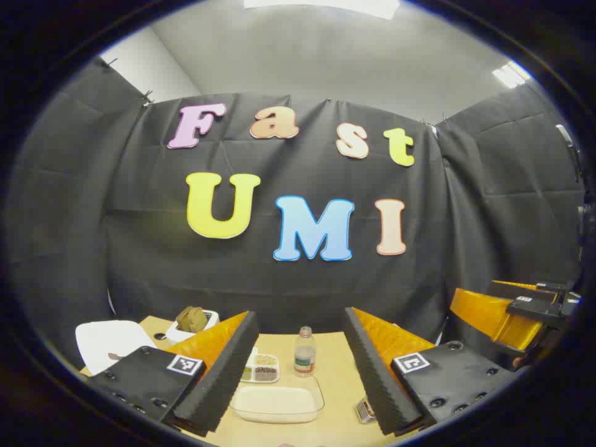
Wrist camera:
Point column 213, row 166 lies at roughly 88 cm from the camera.
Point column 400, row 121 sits 98 cm from the camera.
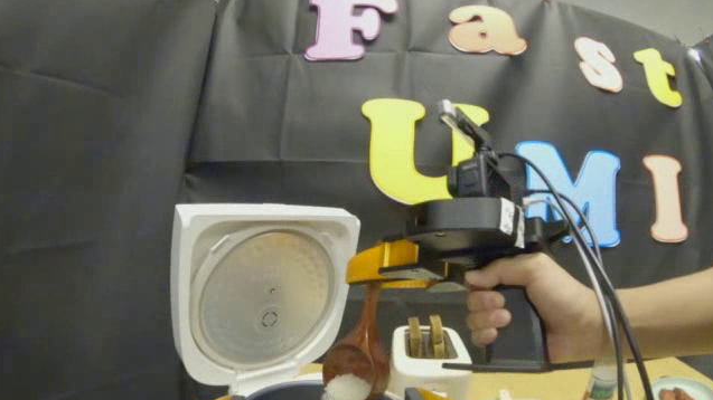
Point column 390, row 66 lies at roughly 104 cm from the camera.
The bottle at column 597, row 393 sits 47 cm from the camera.
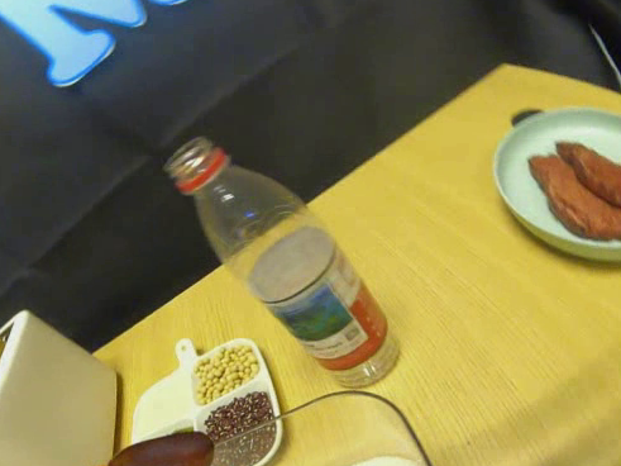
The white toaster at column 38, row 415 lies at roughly 25 cm from the camera.
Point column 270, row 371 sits 34 cm from the camera.
